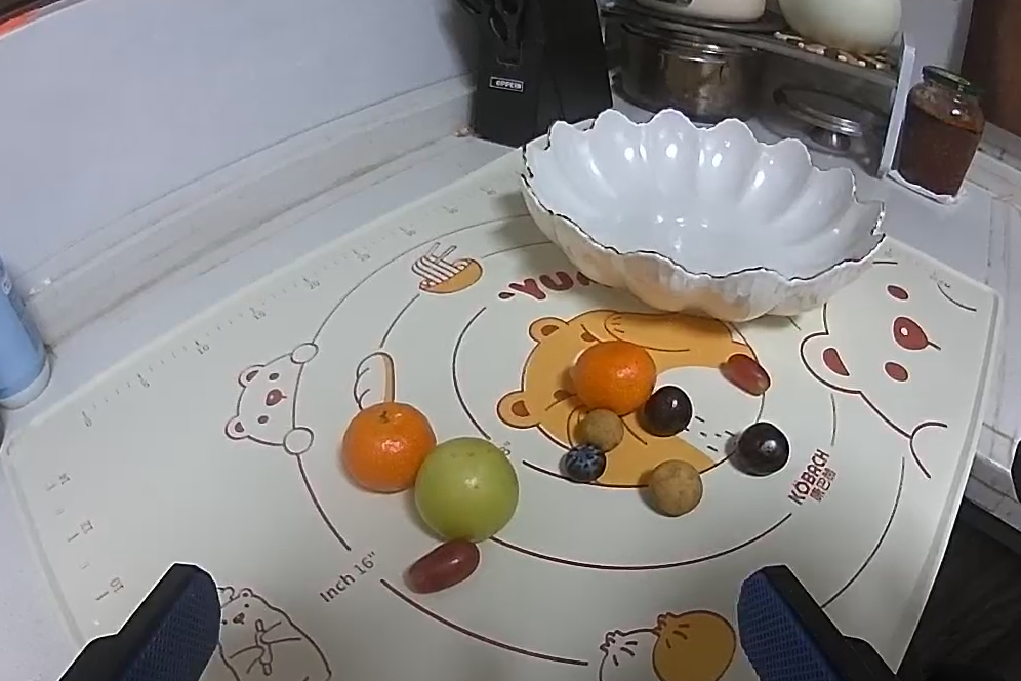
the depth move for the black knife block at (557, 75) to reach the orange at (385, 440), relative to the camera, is closer
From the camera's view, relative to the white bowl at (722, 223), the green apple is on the left.
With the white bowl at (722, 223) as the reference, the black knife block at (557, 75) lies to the left in the picture.
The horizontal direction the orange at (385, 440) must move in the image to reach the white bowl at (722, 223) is right.
